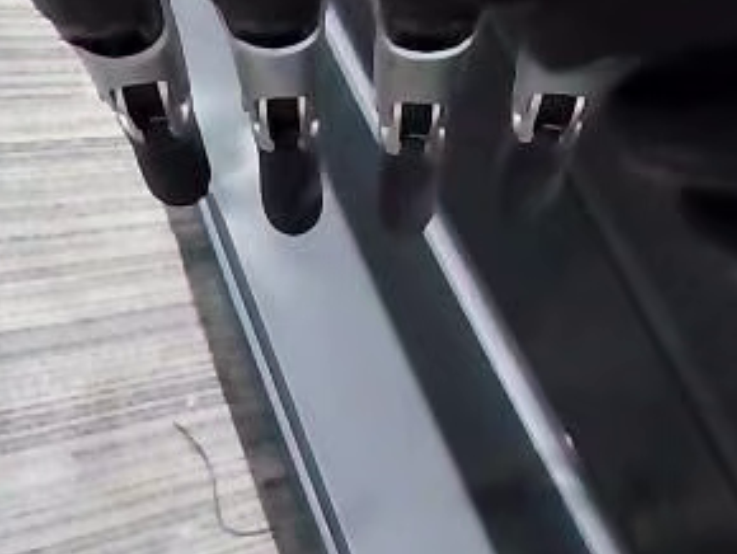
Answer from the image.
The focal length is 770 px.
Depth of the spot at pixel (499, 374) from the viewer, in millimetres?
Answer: 527 mm.
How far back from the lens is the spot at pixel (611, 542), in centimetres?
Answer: It's about 48.1 cm away.
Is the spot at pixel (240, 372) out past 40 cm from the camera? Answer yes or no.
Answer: yes
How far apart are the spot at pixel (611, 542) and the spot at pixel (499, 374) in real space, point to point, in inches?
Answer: Roughly 5.2 in.
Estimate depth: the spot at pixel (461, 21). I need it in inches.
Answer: It's about 4.8 in away.
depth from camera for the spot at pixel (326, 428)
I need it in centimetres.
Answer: Looks like 47.2 cm.
